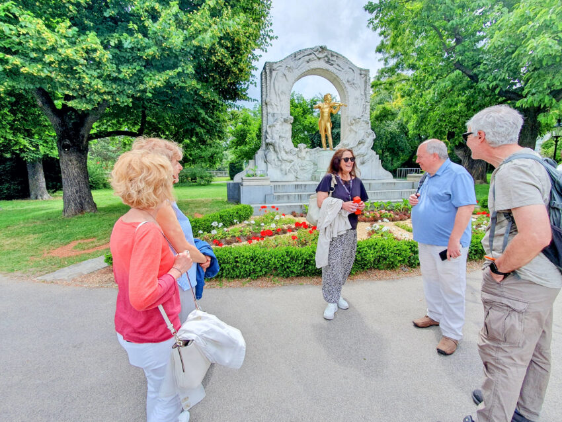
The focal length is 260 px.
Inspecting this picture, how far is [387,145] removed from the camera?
2364cm

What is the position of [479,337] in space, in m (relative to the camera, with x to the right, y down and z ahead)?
(1.25, 0.79, 1.65)

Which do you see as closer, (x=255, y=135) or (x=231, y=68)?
(x=231, y=68)

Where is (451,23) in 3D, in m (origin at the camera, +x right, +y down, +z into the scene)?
(5.96, -6.53, 9.16)

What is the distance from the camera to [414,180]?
1134 centimetres

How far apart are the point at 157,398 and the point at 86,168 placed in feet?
36.2

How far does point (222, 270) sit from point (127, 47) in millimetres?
6544

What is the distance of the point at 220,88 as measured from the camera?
971 centimetres

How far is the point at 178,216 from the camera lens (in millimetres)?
1883

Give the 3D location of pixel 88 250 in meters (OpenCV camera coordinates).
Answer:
(-4.27, 0.88, 5.84)

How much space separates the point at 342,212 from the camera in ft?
9.81

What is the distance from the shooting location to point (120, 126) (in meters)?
12.1

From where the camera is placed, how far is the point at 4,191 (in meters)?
16.2

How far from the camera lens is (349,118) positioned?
41.6 feet

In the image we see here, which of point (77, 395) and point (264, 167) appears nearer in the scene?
point (77, 395)

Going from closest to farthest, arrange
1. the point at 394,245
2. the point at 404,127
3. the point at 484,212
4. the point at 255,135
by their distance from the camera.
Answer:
the point at 394,245, the point at 484,212, the point at 404,127, the point at 255,135

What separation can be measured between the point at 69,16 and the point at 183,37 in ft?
10.6

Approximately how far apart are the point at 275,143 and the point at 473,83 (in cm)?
804

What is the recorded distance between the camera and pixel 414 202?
9.08 ft

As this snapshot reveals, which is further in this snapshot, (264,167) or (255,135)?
(255,135)

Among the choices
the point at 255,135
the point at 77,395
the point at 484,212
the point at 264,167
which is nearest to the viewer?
the point at 77,395

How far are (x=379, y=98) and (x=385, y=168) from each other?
6590mm

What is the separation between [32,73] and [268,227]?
6.13 m
